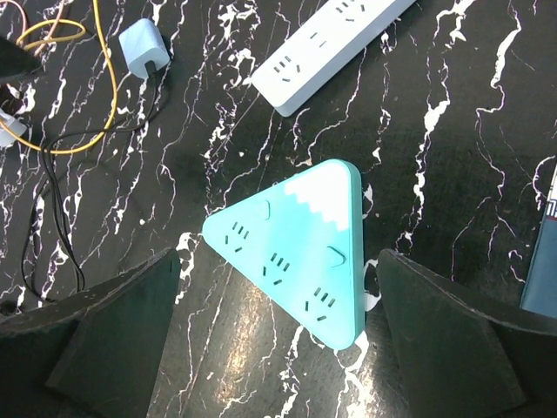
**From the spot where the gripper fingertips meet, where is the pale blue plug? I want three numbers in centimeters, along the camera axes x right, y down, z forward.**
(-14.2, -19.3, 19.9)

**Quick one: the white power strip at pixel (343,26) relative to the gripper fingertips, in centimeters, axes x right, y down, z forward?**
(5.2, -17.2, 12.9)

